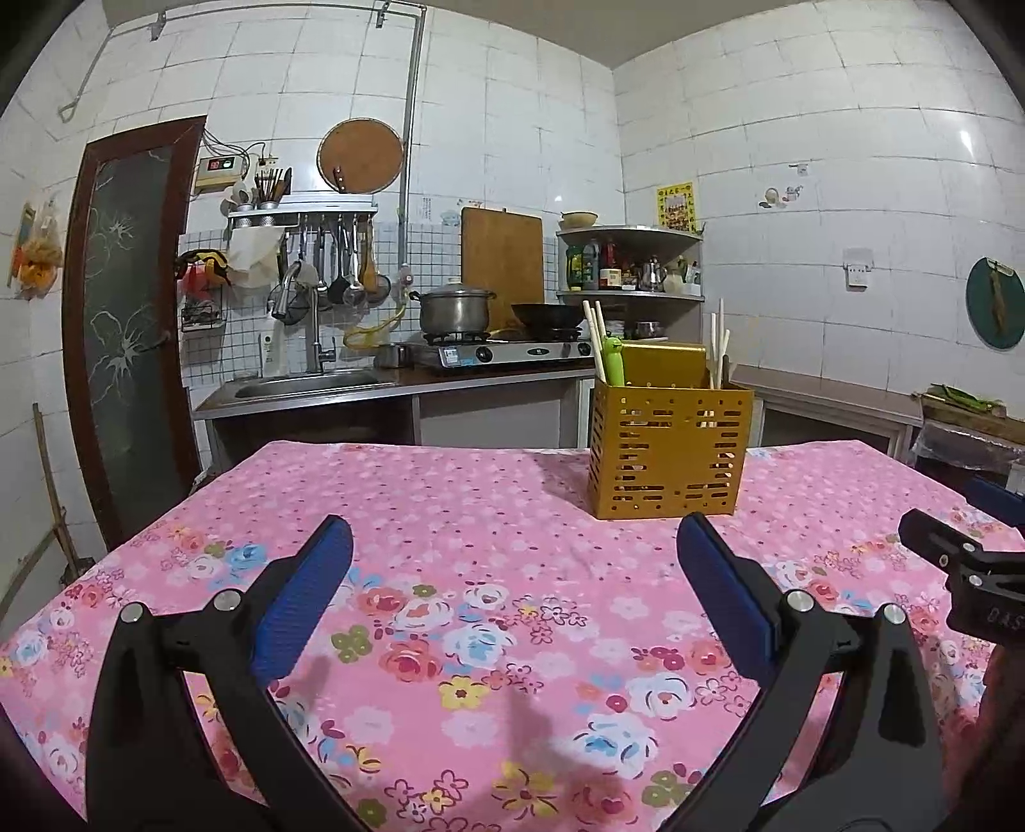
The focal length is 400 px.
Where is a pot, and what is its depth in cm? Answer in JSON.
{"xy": [457, 311], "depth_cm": 128.8}
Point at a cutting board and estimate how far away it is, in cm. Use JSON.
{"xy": [503, 255], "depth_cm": 174.3}
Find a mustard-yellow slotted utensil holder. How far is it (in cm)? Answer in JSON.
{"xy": [670, 451], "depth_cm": 34.7}
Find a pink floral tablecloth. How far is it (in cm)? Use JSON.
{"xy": [448, 512], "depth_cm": 37.0}
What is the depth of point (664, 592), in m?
0.249
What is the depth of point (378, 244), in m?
1.442
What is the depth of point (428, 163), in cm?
148.1
